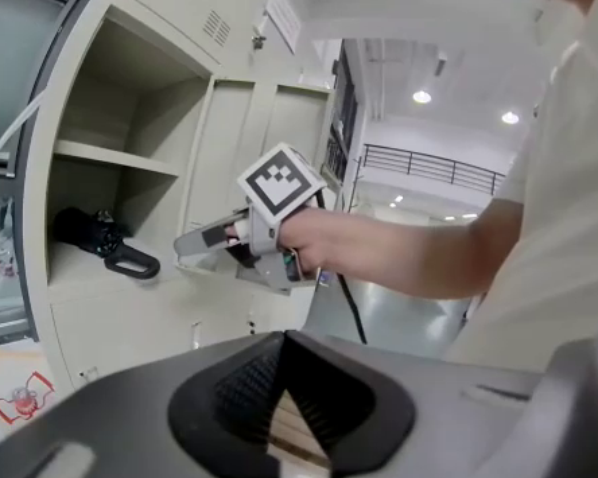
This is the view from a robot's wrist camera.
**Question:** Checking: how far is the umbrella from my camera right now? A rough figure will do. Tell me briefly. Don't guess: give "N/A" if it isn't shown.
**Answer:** Somewhere near 288 mm.

